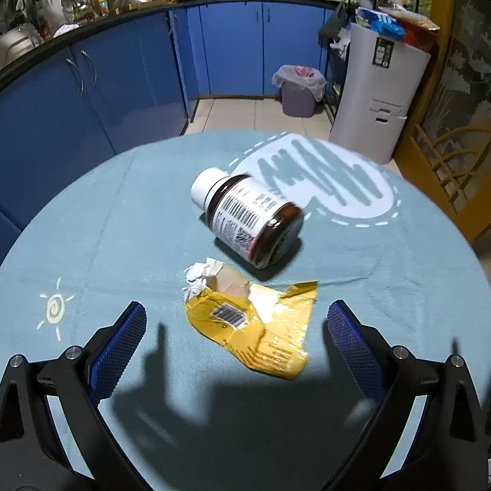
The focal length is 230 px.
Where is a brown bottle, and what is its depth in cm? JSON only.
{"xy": [259, 224], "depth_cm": 11.7}
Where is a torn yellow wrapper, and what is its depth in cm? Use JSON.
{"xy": [269, 346], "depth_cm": 11.3}
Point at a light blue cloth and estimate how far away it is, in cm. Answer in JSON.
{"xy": [198, 422], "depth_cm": 10.3}
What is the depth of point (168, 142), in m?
0.223
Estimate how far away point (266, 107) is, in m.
1.349
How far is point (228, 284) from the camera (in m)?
0.116
